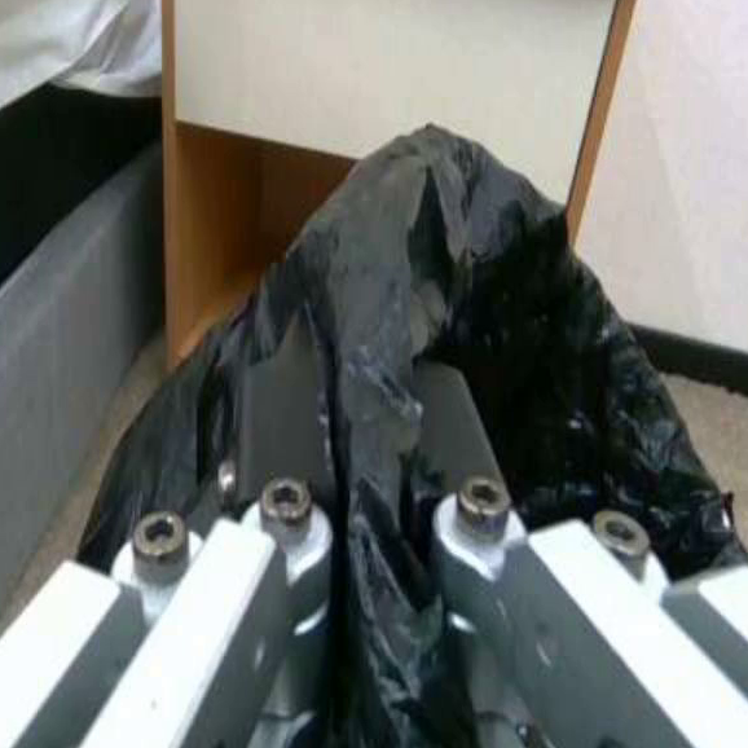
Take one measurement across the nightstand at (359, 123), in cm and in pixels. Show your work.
Physical size ≈ 40.1 cm
Edges: (163, 126), (603, 121)
Size in the image = √((603 - 163)² + (126 - 121)²) = 440 px
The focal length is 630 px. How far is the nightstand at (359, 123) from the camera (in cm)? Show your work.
Distance from the camera = focal length · physical size / size in the image = 630 · 40.1 / 440 = 57.4 cm
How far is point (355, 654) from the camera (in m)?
0.089
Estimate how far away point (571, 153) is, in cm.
53.2
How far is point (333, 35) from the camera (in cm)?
54.9
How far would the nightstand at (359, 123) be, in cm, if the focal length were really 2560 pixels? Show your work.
Distance from the camera = focal length · physical size / size in the image = 2560 · 40.1 / 440 = 233.3 cm
